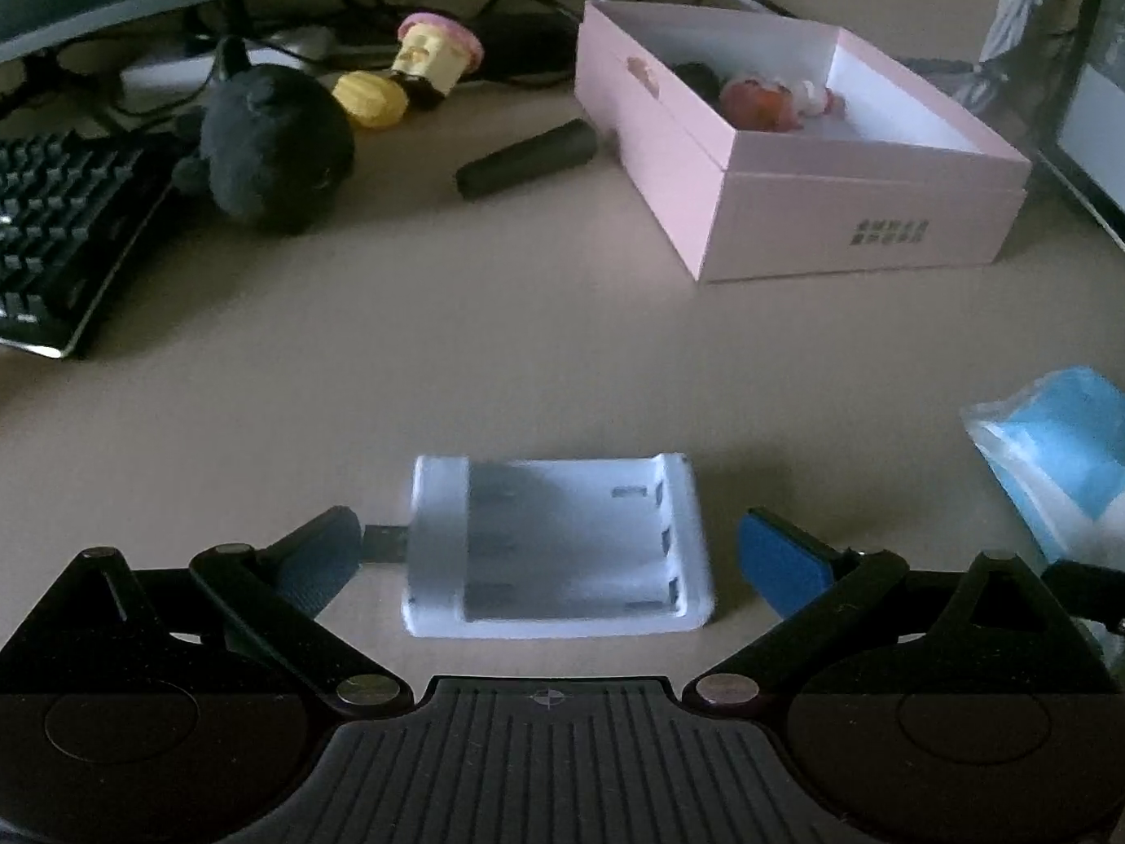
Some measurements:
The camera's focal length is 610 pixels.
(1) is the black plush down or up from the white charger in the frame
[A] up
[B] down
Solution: A
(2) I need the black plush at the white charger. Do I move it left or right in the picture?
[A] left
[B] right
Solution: B
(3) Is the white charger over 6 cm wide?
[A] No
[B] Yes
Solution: A
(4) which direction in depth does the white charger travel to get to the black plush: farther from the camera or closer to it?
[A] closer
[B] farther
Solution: B
